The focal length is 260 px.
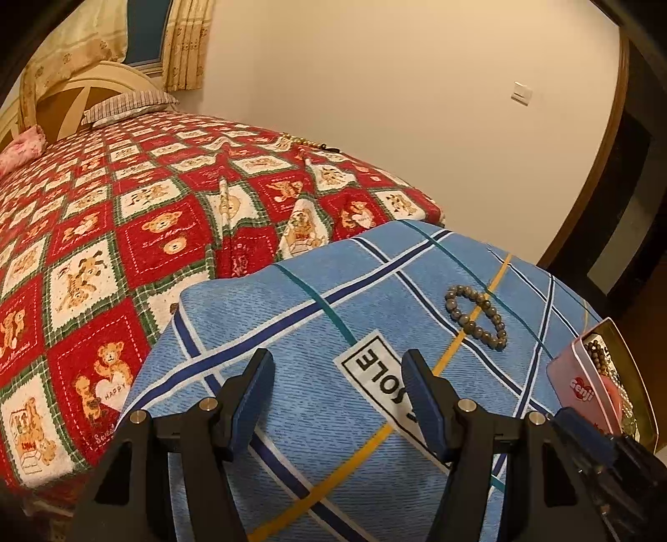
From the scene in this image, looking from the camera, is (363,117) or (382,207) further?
(363,117)

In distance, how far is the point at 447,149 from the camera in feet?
3.386

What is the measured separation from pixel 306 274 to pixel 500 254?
25.8 cm

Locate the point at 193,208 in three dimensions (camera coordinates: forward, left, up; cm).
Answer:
(21.4, 13.9, 7.7)

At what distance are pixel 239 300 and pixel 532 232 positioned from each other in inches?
52.23

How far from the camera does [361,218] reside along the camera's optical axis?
0.293 metres

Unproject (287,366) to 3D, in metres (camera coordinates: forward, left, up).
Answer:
(0.119, 0.024, -0.038)

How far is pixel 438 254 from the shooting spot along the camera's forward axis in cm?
23.5

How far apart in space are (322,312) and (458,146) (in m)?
1.240

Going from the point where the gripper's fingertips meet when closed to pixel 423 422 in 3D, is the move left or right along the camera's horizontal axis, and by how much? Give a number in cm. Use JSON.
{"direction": "right", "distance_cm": 3.2}

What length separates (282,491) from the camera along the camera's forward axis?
8.1 cm

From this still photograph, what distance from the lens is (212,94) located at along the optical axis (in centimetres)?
140.5

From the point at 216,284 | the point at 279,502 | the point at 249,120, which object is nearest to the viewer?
the point at 279,502

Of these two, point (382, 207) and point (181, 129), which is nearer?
point (382, 207)

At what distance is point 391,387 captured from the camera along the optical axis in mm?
135

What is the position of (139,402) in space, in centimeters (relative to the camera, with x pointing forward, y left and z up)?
(8.8, 9.7, -5.6)

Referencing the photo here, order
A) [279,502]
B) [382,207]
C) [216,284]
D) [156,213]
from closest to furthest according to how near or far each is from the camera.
[279,502] < [216,284] < [156,213] < [382,207]

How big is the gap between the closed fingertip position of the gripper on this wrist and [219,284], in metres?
0.076

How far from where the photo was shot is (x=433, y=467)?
10.5cm

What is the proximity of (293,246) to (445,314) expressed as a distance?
0.461 ft

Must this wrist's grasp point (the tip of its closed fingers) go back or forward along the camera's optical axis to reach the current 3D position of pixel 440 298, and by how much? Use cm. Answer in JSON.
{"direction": "forward", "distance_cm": 6.9}

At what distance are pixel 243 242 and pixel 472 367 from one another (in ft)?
0.678

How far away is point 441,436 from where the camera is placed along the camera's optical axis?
65 millimetres

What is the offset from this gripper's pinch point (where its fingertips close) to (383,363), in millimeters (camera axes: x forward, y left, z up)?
(13, -28, -9)

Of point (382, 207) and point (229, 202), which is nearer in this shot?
point (229, 202)

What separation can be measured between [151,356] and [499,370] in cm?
23.5

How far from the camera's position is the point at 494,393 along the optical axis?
14.8 centimetres
